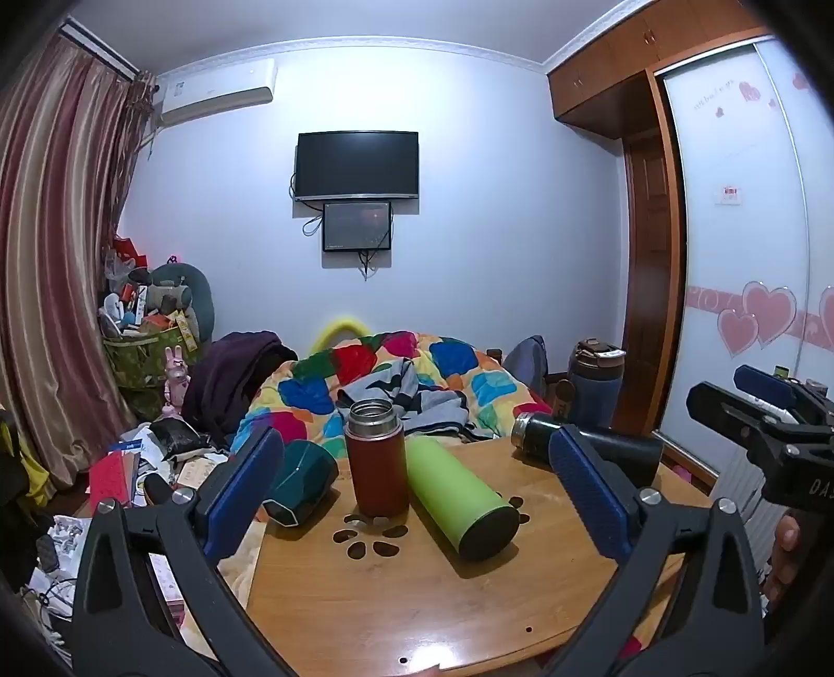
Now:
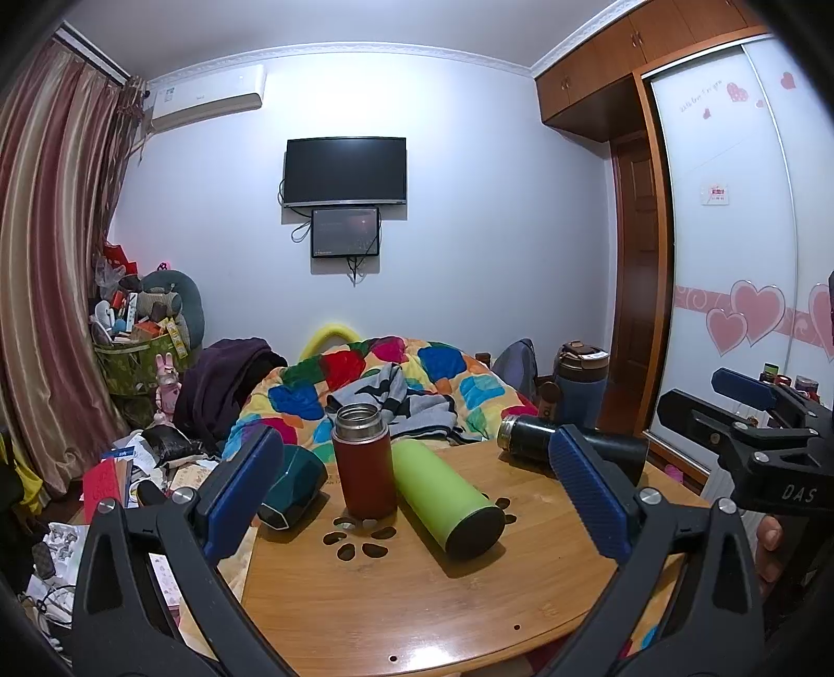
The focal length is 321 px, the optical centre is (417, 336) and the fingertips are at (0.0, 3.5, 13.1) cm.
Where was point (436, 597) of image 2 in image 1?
[447, 598]
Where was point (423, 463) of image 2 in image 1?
[437, 460]
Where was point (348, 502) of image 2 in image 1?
[359, 499]
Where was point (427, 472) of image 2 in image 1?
[440, 469]
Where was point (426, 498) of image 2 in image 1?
[439, 497]
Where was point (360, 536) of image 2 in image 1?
[371, 534]
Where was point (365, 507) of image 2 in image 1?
[376, 505]
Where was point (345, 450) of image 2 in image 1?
[357, 446]
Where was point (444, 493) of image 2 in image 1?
[457, 491]
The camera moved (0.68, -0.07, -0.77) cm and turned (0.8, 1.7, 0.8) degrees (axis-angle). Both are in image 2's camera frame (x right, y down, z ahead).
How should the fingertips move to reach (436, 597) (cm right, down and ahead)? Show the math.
Match in image 1: (447, 598)
Lens distortion: too large to triangulate
Estimated depth: about 20.9 cm
Right of the camera: about 1.6 cm
Down from the camera: about 22.5 cm
From the fingertips = (right, down, depth) - fingertips = (1.6, 22.5, 20.9) - (0.0, 3.5, 13.1) = (1.6, 19.0, 7.8) cm
Would closing now pinch that exact spot? no
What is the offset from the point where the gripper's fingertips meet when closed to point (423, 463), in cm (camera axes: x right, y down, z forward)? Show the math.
Match in image 1: (437, 460)
Lens distortion: small
Corrected for the turn = (437, 460) rotated by (-0.8, -1.7, -0.8) degrees = (429, 465)
Shift in x = 429 - 423 = 6 px, too small to triangulate
Estimated depth: about 33.8 cm
Right of the camera: about 0.7 cm
Down from the camera: about 14.1 cm
From the fingertips = (right, down, depth) - fingertips = (0.7, 14.1, 33.8) - (0.0, 3.5, 13.1) = (0.7, 10.6, 20.7) cm
Would closing now pinch that exact spot? no
